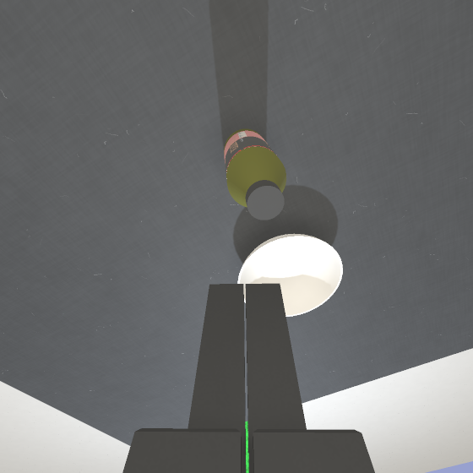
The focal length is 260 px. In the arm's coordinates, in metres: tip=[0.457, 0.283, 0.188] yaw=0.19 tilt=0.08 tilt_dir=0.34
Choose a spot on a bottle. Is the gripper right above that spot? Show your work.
Bottle: at (254, 174)
Where the gripper would land: (228, 176)
Error right in the picture ≈ 0.022 m
Error up in the picture ≈ 0.009 m
Picture right, in the arm's axes = (cos(yaw), sin(yaw)) = (cos(0.19), sin(0.19)) = (0.982, 0.189)
Picture up, in the arm's axes = (-sin(yaw), cos(yaw)) = (-0.189, 0.982)
Move = error right × picture right + error up × picture up = 0.022 × (0.982, 0.189) + 0.009 × (-0.189, 0.982) = (0.020, 0.013) m
Goal = tip + move = (0.457, 0.283) + (0.020, 0.013) = (0.477, 0.296) m
Length of the move = √(0.020² + 0.013²) = 0.024 m
Lined up (within 0.02 m)? 0.024 ≥ 0.02, so no
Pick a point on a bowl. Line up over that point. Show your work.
Bowl: at (295, 270)
Where the gripper would land: (228, 176)
Error right in the picture ≈ 0.115 m
Error up in the picture ≈ -0.221 m
Picture right, in the arm's axes = (cos(yaw), sin(yaw)) = (cos(0.19), sin(0.19)) = (0.982, 0.189)
Picture up, in the arm's axes = (-sin(yaw), cos(yaw)) = (-0.189, 0.982)
Move = error right × picture right + error up × picture up = 0.115 × (0.982, 0.189) + (-0.221) × (-0.189, 0.982) = (0.155, -0.195) m
Goal = tip + move = (0.457, 0.283) + (0.155, -0.195) = (0.612, 0.088) m
Length of the move = √(0.155² + (-0.195)²) = 0.249 m
Lined up before the move (within 0.02 m)? 0.249 ≥ 0.02, so no
